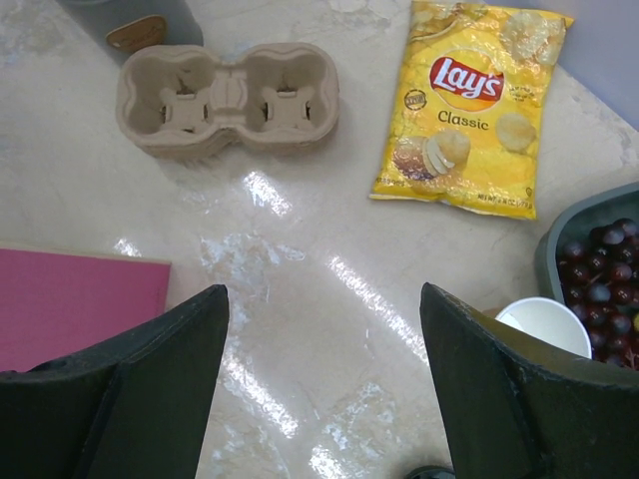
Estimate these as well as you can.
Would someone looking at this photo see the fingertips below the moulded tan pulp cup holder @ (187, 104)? yes
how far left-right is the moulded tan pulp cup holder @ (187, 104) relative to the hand left 14.9 cm
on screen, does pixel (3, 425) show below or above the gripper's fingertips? below
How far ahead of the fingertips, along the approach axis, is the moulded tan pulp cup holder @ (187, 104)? ~30.2 cm
